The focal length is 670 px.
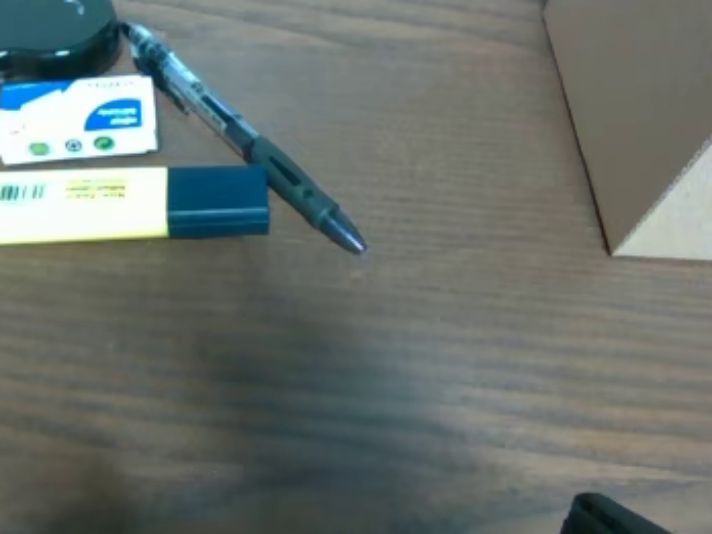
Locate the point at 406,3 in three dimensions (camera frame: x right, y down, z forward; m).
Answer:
(0.021, -0.118, 0.309)

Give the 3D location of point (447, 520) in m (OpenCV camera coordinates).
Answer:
(0.024, 0.070, 0.186)

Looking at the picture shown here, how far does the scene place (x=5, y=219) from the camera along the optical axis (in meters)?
0.199

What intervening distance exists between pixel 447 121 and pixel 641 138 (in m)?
0.070

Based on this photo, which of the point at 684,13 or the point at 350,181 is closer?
the point at 684,13

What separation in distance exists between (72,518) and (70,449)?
0.020 m

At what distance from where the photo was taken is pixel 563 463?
0.202 metres

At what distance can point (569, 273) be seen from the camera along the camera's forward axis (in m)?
0.240

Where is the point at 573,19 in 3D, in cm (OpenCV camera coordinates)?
(8.3, -9.6, 27.9)

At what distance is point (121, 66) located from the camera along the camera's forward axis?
261 millimetres

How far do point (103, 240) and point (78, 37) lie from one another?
85 mm

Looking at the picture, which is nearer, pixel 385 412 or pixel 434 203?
pixel 385 412

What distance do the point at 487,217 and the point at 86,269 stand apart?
0.141 m

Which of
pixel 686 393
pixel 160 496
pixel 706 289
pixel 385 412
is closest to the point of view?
pixel 160 496

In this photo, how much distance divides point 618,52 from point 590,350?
0.335ft

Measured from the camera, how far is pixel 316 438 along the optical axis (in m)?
0.192

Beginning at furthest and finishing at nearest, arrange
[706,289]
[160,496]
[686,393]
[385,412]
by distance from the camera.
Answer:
1. [706,289]
2. [686,393]
3. [385,412]
4. [160,496]

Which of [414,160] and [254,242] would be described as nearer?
[254,242]

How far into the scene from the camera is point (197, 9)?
0.287 m

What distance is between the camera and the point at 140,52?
257 mm

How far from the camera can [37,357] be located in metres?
0.190

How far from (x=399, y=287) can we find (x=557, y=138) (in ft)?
0.323

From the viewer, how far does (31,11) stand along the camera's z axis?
24.6 cm
